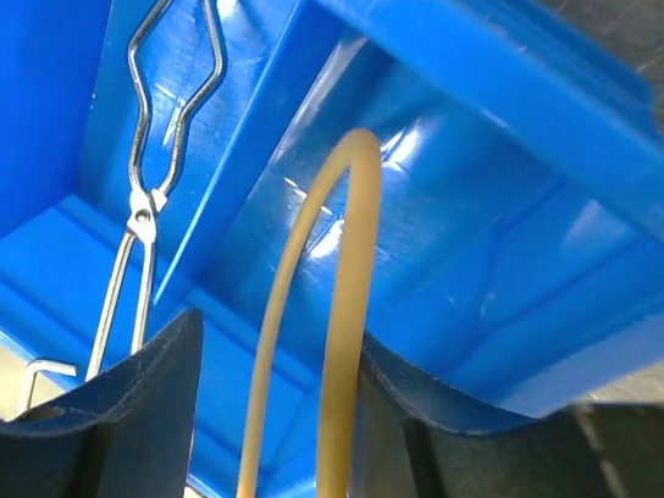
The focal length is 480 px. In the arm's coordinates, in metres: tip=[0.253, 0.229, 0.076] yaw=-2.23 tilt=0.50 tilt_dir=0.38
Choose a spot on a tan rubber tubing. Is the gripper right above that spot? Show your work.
Tan rubber tubing: pixel (364, 209)
Going straight down, the gripper lands at: (330, 223)
Error right in the image ≈ 0.027 m
Error up in the image ≈ 0.047 m
Image right, in the arm's axes = (cos(yaw), sin(yaw)) = (cos(-2.23), sin(-2.23)) = (-0.612, -0.790)
Image up, in the arm's axes = (-sin(yaw), cos(yaw)) = (0.790, -0.612)
Move = error right × image right + error up × image up = 0.027 × (-0.612, -0.790) + 0.047 × (0.790, -0.612) = (0.021, -0.050) m
Goal = tip + move = (0.253, 0.229) + (0.021, -0.050) = (0.274, 0.179) m
Length of the move = √(0.021² + (-0.050)²) = 0.054 m
Lined up (within 0.02 m)? 0.054 ≥ 0.02, so no
